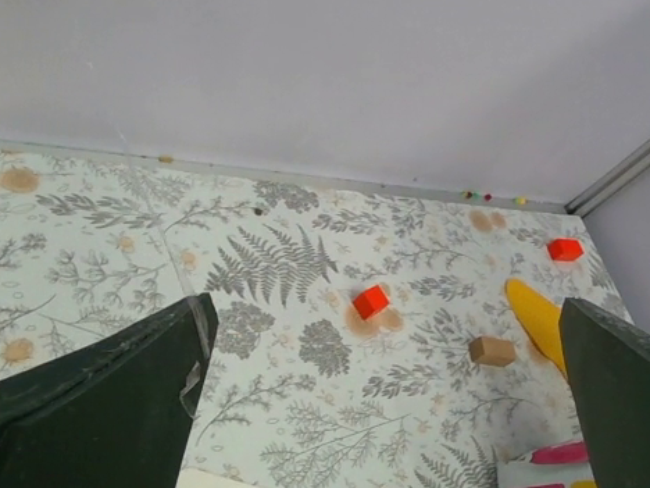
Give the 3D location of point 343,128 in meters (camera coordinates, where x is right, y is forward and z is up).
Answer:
(0.023, 0.688, 0.133)

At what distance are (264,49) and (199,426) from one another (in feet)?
1.12

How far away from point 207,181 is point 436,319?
1.005ft

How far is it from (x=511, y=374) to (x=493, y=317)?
0.08m

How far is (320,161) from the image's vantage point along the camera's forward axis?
736mm

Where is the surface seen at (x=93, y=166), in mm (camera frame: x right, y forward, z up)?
(-223, 609, 76)

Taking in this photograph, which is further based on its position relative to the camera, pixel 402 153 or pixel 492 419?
pixel 402 153

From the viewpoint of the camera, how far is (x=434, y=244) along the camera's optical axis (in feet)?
2.55

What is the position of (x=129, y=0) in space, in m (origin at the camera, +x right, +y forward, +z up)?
(-0.154, 0.491, 0.194)

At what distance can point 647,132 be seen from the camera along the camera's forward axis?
2.819ft

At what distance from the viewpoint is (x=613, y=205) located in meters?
0.96

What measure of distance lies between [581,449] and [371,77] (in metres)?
0.43

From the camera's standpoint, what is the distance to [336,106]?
2.145 ft

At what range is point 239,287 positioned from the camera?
0.61m

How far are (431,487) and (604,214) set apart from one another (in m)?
0.62

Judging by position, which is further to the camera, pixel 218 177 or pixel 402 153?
pixel 402 153

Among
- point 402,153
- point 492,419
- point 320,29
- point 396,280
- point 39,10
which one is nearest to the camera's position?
point 39,10

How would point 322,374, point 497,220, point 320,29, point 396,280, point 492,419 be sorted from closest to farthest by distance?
point 320,29 → point 322,374 → point 492,419 → point 396,280 → point 497,220

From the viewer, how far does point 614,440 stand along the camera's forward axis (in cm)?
11.1

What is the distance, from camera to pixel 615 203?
3.142 ft

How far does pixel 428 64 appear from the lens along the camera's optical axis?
0.63 meters

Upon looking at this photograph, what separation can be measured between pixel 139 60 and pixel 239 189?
181 mm

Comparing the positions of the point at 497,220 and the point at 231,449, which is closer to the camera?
the point at 231,449
